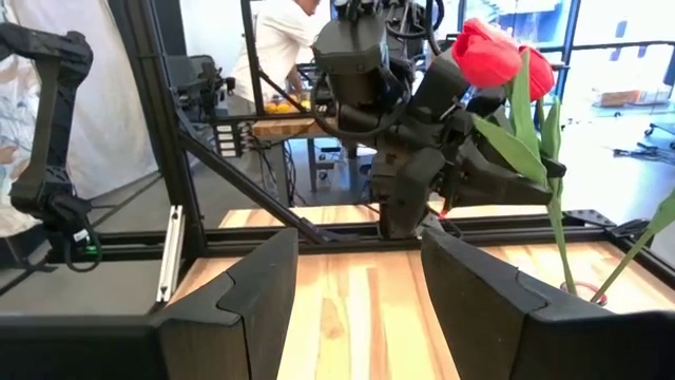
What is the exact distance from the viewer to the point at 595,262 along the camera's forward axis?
53.5cm

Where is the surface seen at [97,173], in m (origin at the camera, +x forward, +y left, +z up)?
(3.002, 2.101, 0.114)

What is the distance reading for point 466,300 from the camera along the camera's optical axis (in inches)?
3.10

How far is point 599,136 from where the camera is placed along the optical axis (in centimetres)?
371.9

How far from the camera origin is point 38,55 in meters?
0.59

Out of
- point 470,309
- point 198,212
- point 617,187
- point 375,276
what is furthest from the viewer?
point 617,187

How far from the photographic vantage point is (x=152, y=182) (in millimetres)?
3417

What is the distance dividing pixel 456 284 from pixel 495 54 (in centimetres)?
22.3

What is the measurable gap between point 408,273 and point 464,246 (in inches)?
18.83

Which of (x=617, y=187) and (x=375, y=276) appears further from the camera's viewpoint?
(x=617, y=187)

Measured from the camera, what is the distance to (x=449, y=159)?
0.908 ft

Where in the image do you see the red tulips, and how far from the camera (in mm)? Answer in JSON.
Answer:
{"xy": [487, 53], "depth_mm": 249}

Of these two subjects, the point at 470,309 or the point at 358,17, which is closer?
the point at 470,309

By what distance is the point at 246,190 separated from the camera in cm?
57.0

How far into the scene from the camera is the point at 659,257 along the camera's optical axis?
1.687 feet

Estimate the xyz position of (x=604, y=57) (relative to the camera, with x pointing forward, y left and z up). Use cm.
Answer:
(401.2, -318.6, 152.4)

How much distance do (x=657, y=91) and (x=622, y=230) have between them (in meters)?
4.96

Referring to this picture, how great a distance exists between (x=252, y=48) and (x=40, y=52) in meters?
1.09
